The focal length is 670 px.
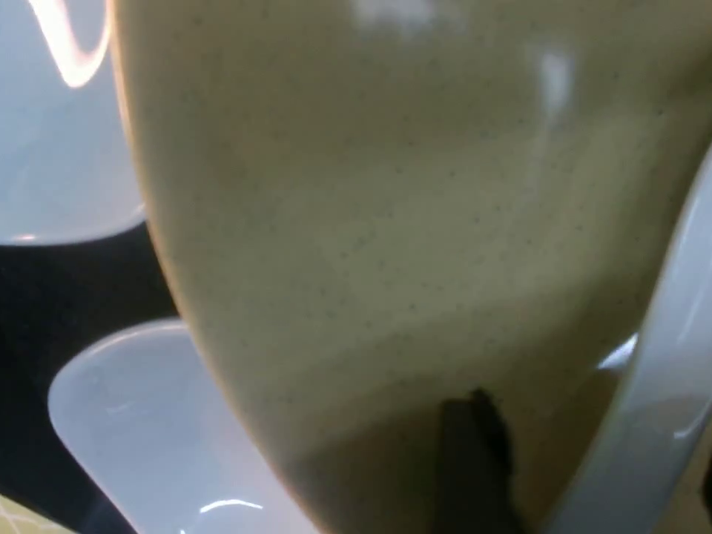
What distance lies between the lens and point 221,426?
236 mm

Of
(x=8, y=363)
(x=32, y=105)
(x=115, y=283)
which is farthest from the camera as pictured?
(x=8, y=363)

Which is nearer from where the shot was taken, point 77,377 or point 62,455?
point 77,377

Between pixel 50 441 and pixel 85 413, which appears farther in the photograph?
pixel 50 441

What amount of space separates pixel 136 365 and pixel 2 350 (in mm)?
82

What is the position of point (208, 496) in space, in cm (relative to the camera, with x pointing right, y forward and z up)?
(-5.7, 26.0, -8.9)

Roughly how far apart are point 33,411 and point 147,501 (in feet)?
0.201

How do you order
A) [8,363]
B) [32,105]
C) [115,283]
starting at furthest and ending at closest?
1. [8,363]
2. [115,283]
3. [32,105]

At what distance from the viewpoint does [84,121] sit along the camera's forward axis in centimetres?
18.0

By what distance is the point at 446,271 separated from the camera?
130 mm

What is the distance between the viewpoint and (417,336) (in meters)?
0.131

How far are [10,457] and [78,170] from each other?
14.5 centimetres

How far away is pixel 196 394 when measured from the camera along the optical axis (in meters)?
0.227

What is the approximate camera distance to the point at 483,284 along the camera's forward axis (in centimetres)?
13.2

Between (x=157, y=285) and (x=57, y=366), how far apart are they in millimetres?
74

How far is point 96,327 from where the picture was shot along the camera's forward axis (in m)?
0.236

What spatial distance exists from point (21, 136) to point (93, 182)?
0.025 m

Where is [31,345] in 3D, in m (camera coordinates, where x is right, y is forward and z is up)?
(-0.124, 0.256, -0.030)

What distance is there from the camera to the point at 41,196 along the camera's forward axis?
0.645 ft

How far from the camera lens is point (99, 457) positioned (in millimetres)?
236

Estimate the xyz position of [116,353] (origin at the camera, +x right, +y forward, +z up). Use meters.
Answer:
(-0.075, 0.210, -0.027)

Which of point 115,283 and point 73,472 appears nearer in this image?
point 115,283

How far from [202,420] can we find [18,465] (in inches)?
3.72
